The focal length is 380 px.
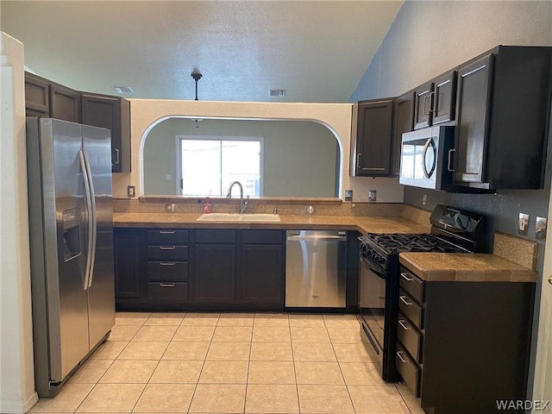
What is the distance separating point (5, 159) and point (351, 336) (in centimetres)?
271

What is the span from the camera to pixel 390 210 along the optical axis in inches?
161

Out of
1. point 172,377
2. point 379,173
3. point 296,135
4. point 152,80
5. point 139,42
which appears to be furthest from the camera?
point 296,135

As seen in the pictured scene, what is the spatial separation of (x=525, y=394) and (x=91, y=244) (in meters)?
2.73

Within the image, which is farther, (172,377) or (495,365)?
(172,377)

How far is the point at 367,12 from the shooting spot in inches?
163

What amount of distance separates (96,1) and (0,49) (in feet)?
8.19

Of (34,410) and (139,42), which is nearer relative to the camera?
(34,410)

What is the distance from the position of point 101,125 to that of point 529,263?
3.61 meters

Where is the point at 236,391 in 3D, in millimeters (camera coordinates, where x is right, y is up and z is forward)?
(-243, -1143, 2348)

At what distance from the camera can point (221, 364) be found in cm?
267

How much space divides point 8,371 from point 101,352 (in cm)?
75

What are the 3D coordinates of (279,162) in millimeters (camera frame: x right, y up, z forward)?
(84, 962, 8195)

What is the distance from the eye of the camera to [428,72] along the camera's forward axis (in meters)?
3.37

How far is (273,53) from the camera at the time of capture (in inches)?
192

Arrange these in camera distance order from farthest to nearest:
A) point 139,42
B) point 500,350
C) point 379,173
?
point 139,42, point 379,173, point 500,350

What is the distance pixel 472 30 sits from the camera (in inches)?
104

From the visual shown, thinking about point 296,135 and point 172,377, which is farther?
point 296,135

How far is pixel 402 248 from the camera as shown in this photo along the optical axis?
2.50 meters

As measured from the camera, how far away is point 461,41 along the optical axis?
9.12 feet

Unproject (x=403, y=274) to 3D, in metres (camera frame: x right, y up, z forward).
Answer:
(0.78, -0.42, 2.33)

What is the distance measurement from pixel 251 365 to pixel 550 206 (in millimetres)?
2053

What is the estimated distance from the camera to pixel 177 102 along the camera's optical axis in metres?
3.96
